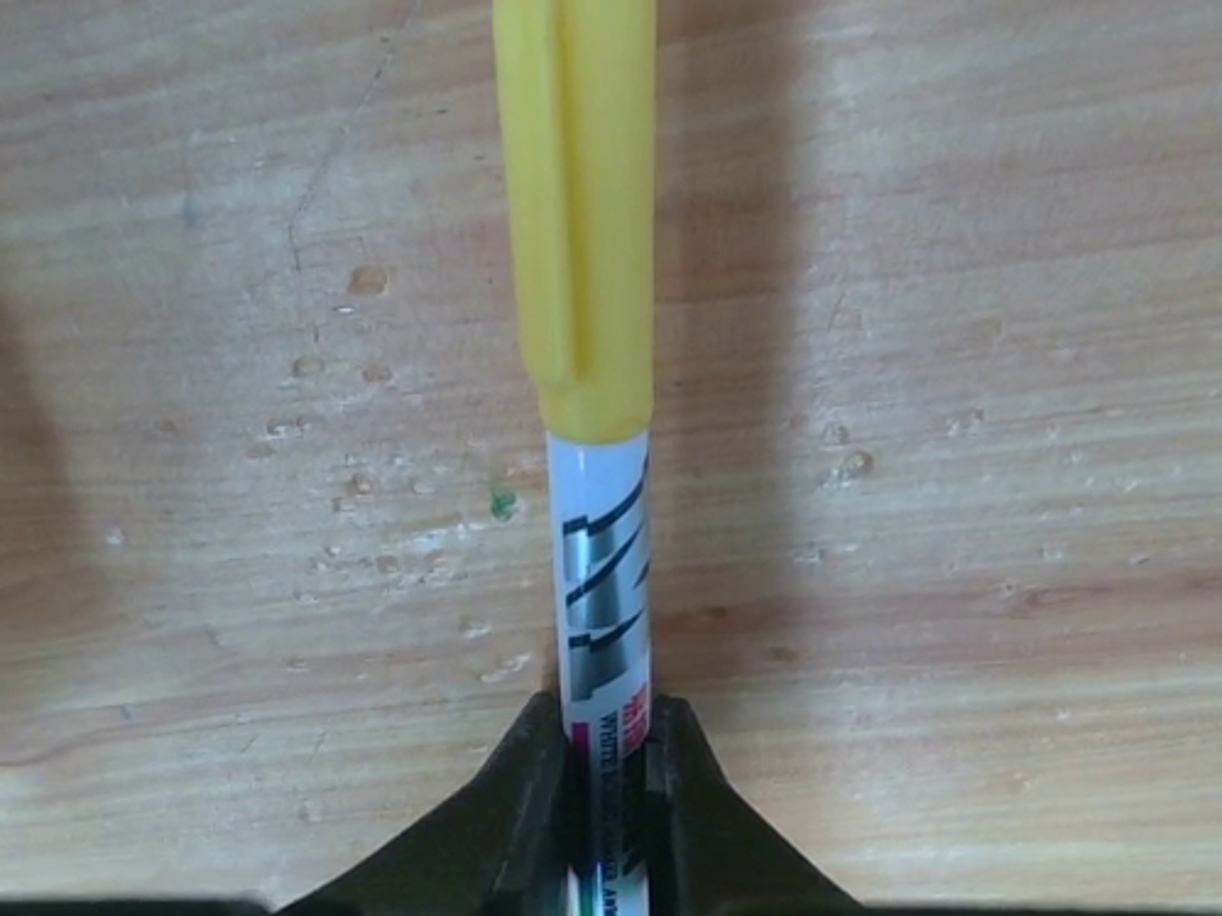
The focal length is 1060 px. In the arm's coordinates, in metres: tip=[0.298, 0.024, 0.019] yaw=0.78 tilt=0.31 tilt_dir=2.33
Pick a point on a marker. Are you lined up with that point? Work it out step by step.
Marker: pixel (549, 165)
Spot straight below the gripper: (617, 712)
Gap right in the picture: about -0.003 m
Gap up in the picture: about 0.079 m
Picture right, in the arm's axes = (cos(yaw), sin(yaw)) = (cos(0.78), sin(0.78)) = (0.711, 0.703)
Picture up, in the arm's axes = (-sin(yaw), cos(yaw)) = (-0.703, 0.711)
Move = gap right * picture right + gap up * picture up = -0.003 * (0.711, 0.703) + 0.079 * (-0.703, 0.711) = (-0.058, 0.054) m
Target = tip + move = (0.298, 0.024) + (-0.058, 0.054) = (0.240, 0.078) m
Length of the move = sqrt((-0.058)^2 + 0.054^2) = 0.079 m
Lined up (within 0.02 m)? 0.079 >= 0.02, so no
